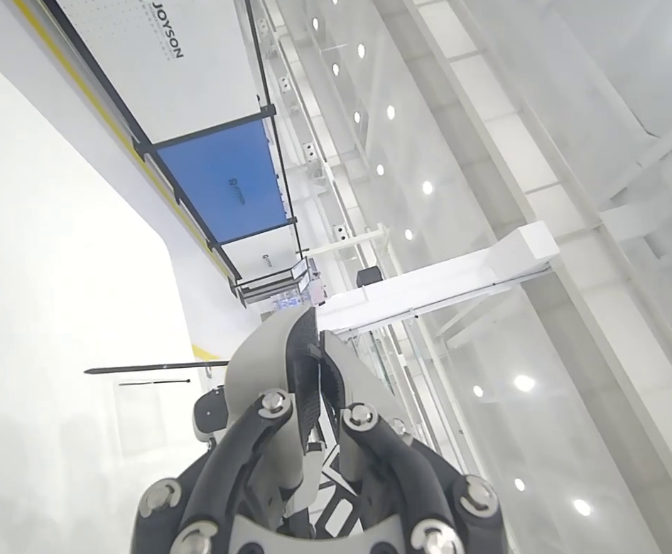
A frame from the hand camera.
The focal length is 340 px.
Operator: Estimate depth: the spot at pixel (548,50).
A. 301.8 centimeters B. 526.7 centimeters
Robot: A. 301.8 centimeters
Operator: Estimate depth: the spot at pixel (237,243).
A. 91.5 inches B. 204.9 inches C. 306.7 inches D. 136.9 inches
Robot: D. 136.9 inches
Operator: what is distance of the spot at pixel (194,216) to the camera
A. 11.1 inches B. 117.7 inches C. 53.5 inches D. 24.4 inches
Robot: B. 117.7 inches
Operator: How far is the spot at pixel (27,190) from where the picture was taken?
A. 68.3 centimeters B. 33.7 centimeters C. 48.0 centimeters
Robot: B. 33.7 centimeters
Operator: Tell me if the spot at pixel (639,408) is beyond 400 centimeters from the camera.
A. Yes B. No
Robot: B. No
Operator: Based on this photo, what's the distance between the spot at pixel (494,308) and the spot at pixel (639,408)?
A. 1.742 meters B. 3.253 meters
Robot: A. 1.742 meters
